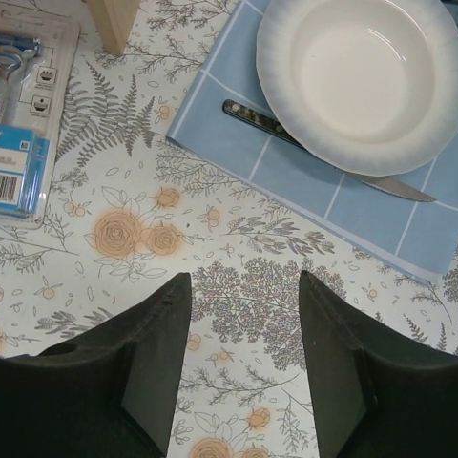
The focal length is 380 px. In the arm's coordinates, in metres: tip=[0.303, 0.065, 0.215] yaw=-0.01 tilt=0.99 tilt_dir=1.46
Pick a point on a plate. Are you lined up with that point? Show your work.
Plate: pixel (363, 81)
Going straight down, the gripper lands at: (214, 277)
Error right in the image ~ 0.145 m
Error up in the image ~ 0.195 m
Image right, in the arm's axes = (cos(yaw), sin(yaw)) = (cos(-0.01), sin(-0.01)) = (1.000, -0.010)
Image up, in the arm's axes = (-sin(yaw), cos(yaw)) = (0.010, 1.000)
Move = error right * image right + error up * image up = 0.145 * (1.000, -0.010) + 0.195 * (0.010, 1.000) = (0.147, 0.194) m
Goal = tip + move = (0.303, 0.065) + (0.147, 0.194) = (0.450, 0.259) m
Length of the move = sqrt(0.147**2 + 0.194**2) = 0.243 m
Lined up (within 0.02 m)? 0.243 >= 0.02, so no
